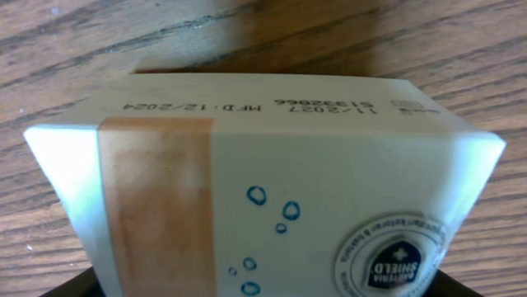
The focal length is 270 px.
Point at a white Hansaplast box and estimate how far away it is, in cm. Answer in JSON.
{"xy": [251, 185], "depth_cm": 4.7}
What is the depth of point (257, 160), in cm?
4.5
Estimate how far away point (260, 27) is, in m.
0.07
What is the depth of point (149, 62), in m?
0.07
